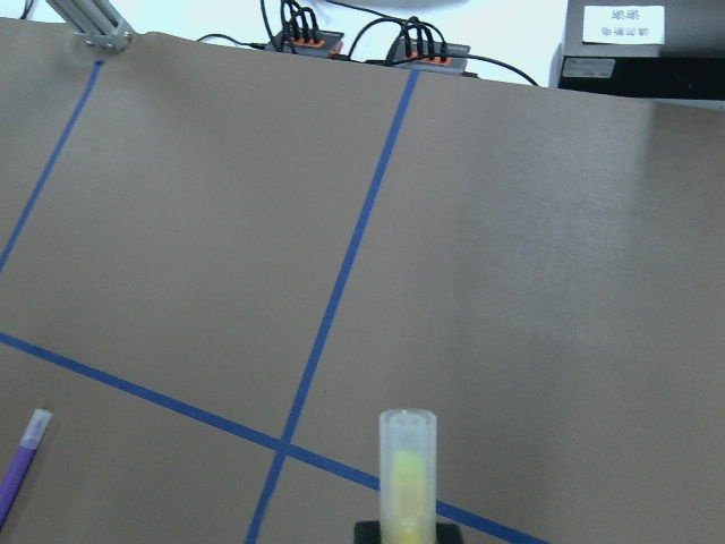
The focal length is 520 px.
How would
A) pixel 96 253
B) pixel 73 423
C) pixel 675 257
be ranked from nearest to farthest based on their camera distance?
pixel 675 257
pixel 73 423
pixel 96 253

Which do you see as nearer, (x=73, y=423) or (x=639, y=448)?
(x=639, y=448)

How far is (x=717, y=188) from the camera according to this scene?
0.463 meters

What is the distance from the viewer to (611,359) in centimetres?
43.6

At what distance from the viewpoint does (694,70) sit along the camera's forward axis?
0.544 meters

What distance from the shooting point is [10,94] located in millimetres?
719

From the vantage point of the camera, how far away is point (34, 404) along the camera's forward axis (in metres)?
0.544

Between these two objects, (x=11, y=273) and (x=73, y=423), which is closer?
(x=73, y=423)

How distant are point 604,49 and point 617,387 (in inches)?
14.88

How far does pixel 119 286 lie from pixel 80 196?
0.140m

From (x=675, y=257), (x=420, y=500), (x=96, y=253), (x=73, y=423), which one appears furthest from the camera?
(x=96, y=253)

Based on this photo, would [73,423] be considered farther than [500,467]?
Yes

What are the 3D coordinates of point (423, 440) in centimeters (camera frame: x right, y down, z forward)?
(1.7, 4.8, 14.7)

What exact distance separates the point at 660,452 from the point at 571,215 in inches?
8.34

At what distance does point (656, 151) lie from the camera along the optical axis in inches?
19.20

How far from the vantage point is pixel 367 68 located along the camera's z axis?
59.6 cm

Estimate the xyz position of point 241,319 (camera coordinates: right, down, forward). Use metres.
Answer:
(-0.121, 0.049, 0.525)

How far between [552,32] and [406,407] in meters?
0.527

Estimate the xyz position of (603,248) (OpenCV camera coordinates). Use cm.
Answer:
(21.6, -1.9, 46.8)

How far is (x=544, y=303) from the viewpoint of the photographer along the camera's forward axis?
0.464 meters

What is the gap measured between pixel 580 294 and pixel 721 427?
0.144m

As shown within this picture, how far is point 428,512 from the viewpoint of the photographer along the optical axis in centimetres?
14.3

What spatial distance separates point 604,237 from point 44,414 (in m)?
0.576
